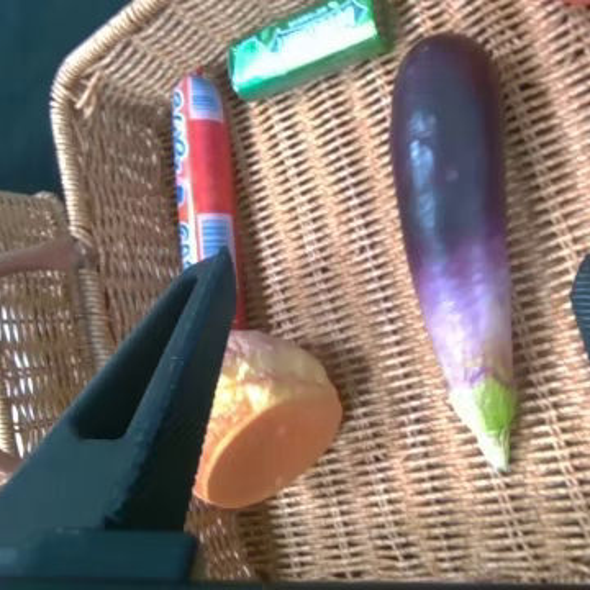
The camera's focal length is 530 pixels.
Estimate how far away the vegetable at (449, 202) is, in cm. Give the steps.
Actual size ≈ 15.0 cm
Endpoints: (440, 35), (461, 418)
Size in the image = √((461 - 440)² + (418 - 35)²) = 384 px
Depth = focal length × actual size / size in the image = 530 × 15.0 / 384 = 20.7 cm
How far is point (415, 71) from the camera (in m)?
0.21
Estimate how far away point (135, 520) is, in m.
0.07
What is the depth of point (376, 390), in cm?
25.6
